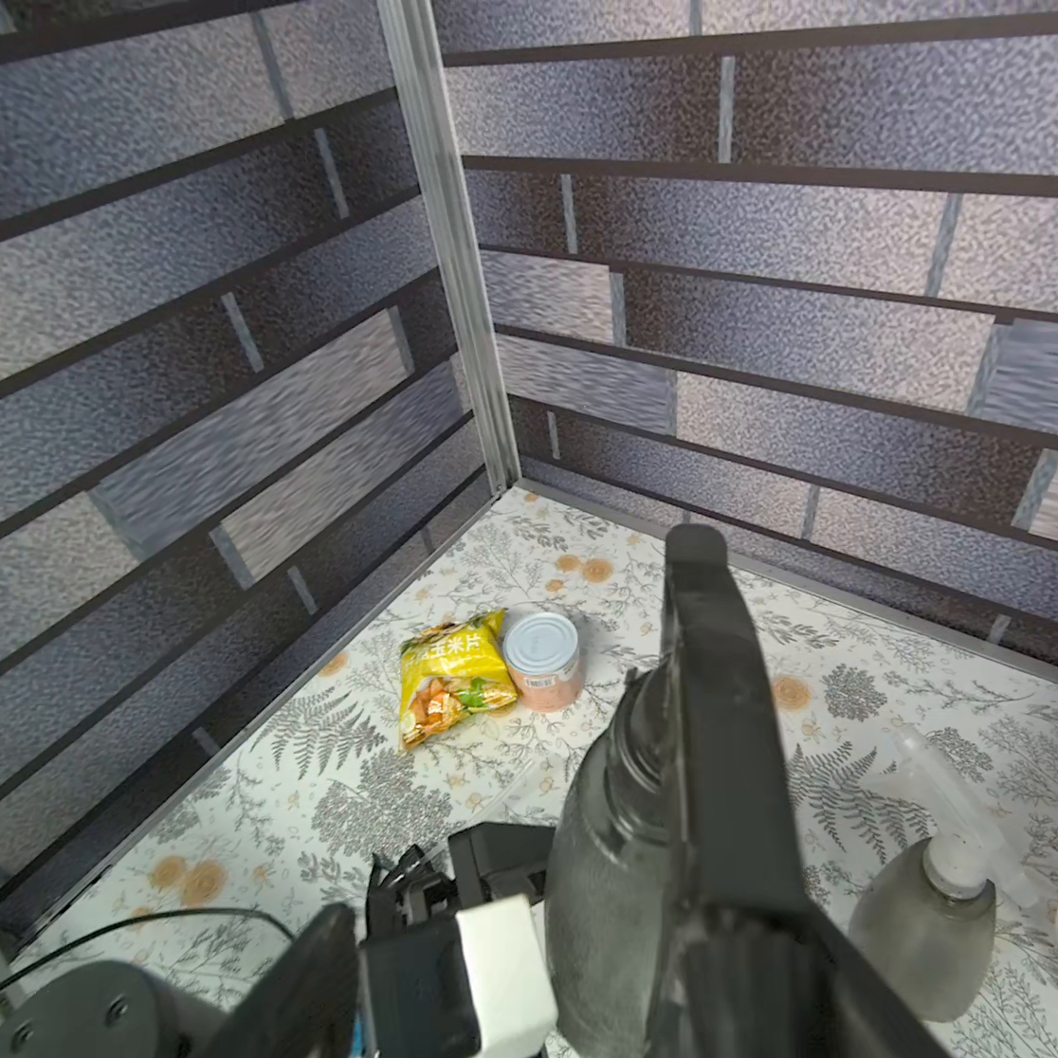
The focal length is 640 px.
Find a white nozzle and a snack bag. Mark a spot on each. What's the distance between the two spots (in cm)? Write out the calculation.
White nozzle: at (972, 855), depth ≈ 34.3 cm
Snack bag: at (453, 669), depth ≈ 64.0 cm
Difference in the image plane ≈ 33.3 cm
Depth difference = 64.0 - 34.3 = 29.7 cm
Distance = sqrt(difference in the image plane^2 + depth difference^2) = sqrt(33.3^2 + 29.7^2) = 44.6 cm
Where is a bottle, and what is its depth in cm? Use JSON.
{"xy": [921, 926], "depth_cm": 37.7}
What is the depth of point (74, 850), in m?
0.615
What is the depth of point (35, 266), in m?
0.456
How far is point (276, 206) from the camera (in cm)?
58.3
